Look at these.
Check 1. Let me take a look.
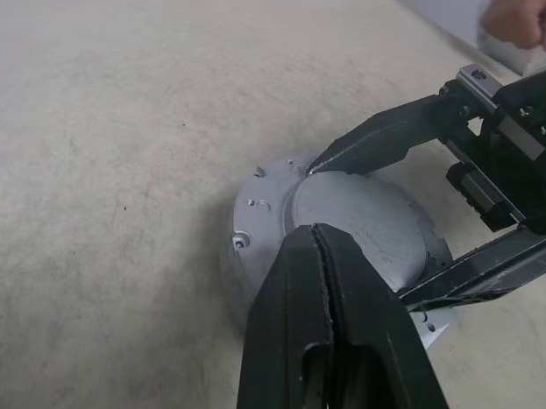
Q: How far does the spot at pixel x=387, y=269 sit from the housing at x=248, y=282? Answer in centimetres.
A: 4.4
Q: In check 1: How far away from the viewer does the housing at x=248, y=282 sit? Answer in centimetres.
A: 9.8
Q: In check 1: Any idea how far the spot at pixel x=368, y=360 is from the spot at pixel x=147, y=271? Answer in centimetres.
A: 7.7
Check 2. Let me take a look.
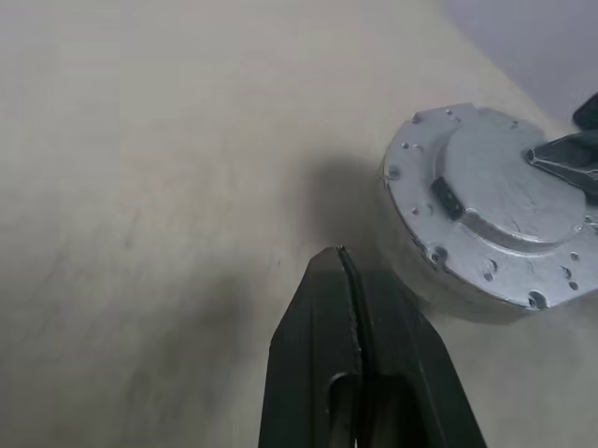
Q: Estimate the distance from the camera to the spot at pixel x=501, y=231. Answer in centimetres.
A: 11.1
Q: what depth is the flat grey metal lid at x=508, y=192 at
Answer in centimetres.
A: 12.0
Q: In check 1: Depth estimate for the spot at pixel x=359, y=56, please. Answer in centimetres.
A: 26.4
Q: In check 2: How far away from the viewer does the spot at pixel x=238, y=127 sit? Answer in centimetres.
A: 19.4
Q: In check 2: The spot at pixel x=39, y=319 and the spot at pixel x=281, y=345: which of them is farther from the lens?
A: spot at pixel x=39, y=319
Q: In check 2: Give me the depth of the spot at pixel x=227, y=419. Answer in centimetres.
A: 11.1
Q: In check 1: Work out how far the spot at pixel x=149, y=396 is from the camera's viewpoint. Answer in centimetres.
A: 8.6
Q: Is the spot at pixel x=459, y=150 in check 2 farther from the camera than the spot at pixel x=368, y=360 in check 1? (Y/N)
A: Y.
